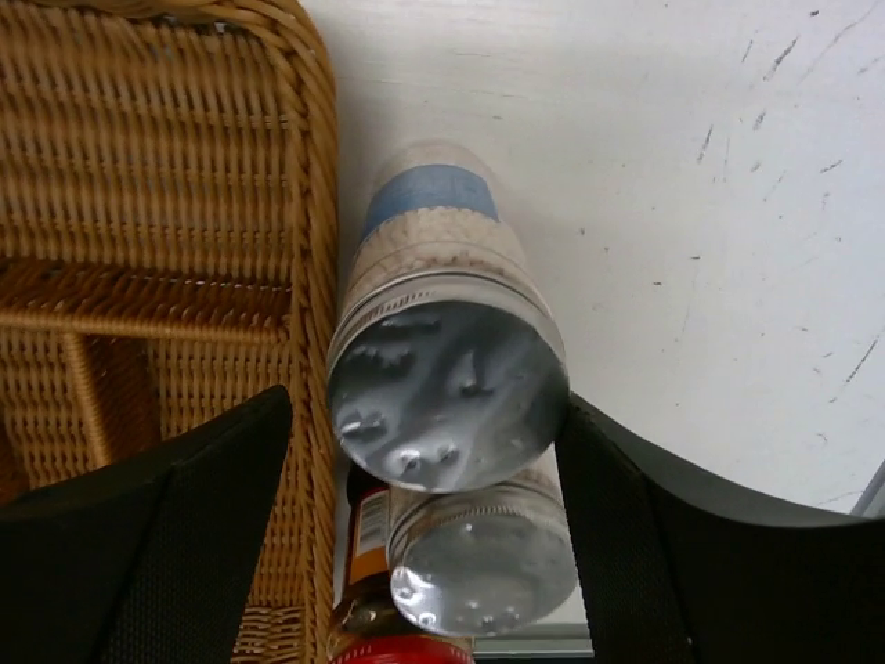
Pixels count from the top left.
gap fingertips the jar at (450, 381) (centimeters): 3
